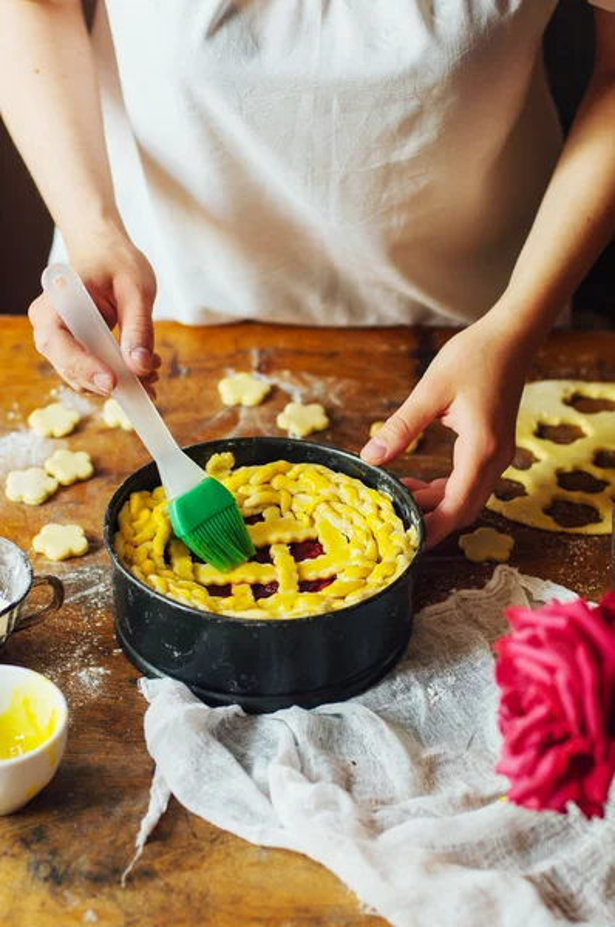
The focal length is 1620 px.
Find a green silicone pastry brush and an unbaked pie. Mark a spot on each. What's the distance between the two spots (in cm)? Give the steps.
Green silicone pastry brush: pixel (175, 468), depth ≈ 100.1 cm
Unbaked pie: pixel (288, 539), depth ≈ 101.1 cm
Offset across the image ≈ 8.3 cm
Depth offset = 101.1 - 100.1 = 1.0 cm
Total distance = √(offset across the image² + depth offset²) = √(8.3² + 1.0²) = 8.4 cm
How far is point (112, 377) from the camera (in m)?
0.985
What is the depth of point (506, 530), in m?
1.104
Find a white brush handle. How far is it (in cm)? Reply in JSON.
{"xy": [129, 385], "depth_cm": 100.0}
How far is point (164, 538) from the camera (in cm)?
99.2
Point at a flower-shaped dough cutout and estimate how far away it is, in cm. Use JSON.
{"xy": [61, 541], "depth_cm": 106.4}
